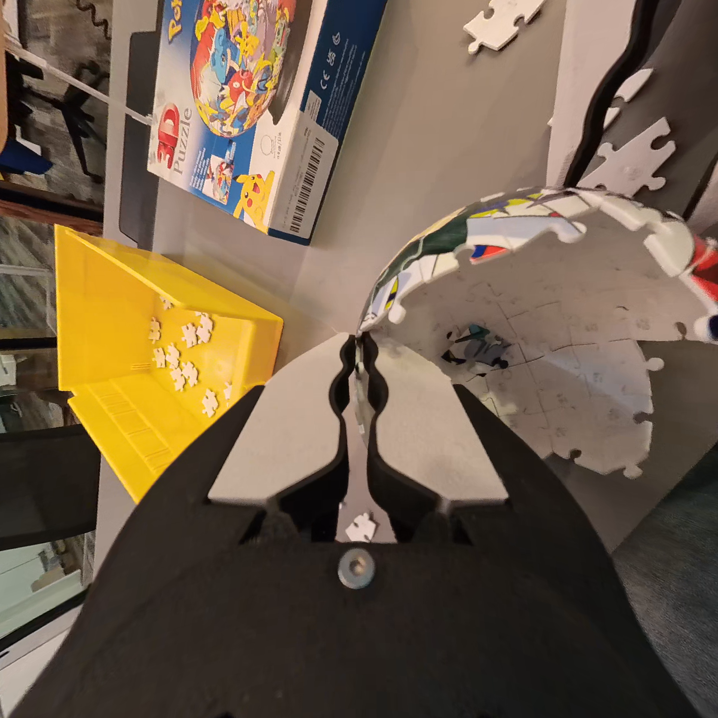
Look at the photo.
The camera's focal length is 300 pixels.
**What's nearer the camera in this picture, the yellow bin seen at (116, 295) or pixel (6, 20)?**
the yellow bin seen at (116, 295)

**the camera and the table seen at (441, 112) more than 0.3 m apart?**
no

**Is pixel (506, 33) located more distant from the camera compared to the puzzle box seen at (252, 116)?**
no

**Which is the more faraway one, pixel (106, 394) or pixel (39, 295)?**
pixel (39, 295)

